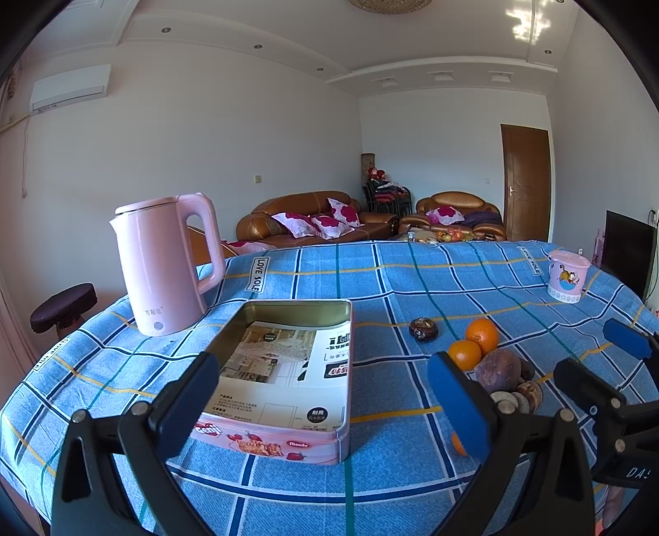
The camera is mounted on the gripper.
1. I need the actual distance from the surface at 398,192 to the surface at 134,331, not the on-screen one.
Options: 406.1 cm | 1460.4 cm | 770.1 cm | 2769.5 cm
406.1 cm
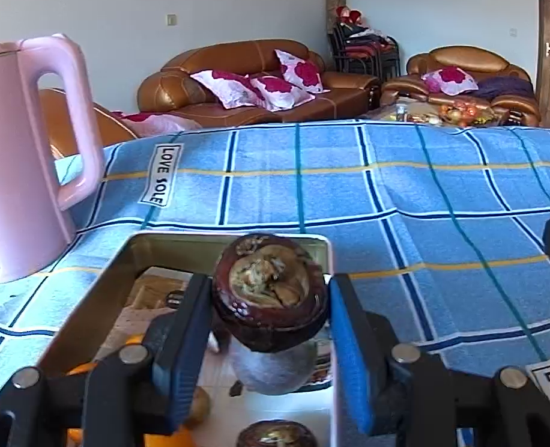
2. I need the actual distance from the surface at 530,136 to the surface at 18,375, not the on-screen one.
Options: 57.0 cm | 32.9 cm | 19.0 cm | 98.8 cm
57.0 cm
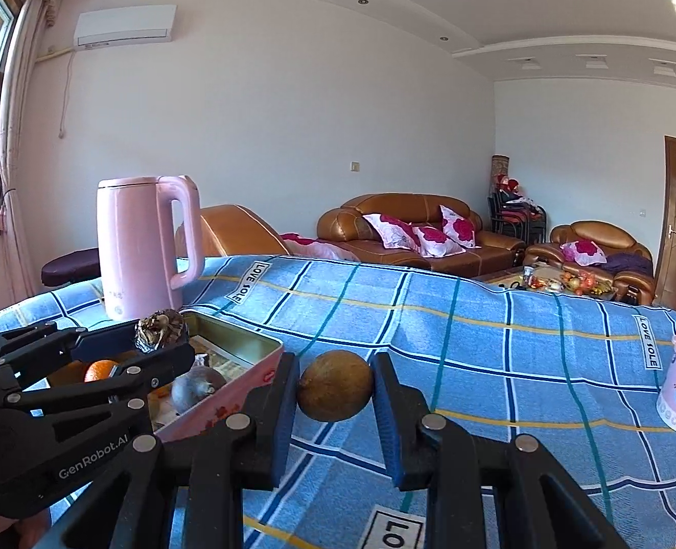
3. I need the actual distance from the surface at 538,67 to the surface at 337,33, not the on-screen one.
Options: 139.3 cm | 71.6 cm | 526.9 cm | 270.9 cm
270.9 cm
